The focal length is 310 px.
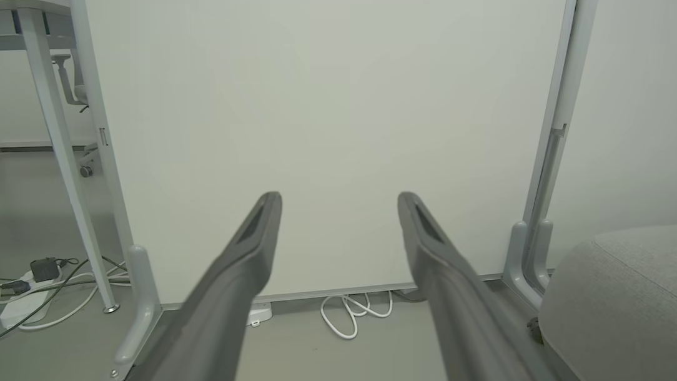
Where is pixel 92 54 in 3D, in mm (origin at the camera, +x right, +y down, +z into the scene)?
(-466, -258, 570)

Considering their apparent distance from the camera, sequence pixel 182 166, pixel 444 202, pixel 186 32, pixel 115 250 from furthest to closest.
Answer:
pixel 115 250
pixel 444 202
pixel 182 166
pixel 186 32

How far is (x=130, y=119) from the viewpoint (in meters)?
0.619

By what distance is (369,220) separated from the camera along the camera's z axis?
2.495 ft

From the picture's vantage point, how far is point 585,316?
508 mm

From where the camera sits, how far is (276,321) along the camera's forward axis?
0.826 m

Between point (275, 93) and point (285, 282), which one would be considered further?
point (285, 282)

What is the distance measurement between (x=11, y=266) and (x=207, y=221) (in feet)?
3.229

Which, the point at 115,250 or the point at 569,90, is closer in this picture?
the point at 569,90

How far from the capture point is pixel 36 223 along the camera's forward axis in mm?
1393

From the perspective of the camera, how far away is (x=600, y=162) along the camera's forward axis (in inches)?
30.42

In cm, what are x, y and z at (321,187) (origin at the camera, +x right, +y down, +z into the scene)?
(-3.7, -0.7, 71.6)

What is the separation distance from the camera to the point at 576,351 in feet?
1.723

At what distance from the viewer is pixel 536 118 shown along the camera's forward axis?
28.10 inches

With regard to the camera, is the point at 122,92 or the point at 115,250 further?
the point at 115,250

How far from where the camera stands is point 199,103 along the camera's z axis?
621mm

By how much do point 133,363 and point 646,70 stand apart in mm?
1347

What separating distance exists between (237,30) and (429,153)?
1.592 ft

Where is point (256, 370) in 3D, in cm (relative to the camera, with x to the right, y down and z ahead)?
(-18.0, 40.1, 69.5)

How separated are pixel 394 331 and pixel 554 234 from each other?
535 millimetres

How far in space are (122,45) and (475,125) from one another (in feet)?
2.478

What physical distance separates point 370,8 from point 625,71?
2.124ft

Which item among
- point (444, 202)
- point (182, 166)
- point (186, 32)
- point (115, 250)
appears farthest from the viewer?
point (115, 250)
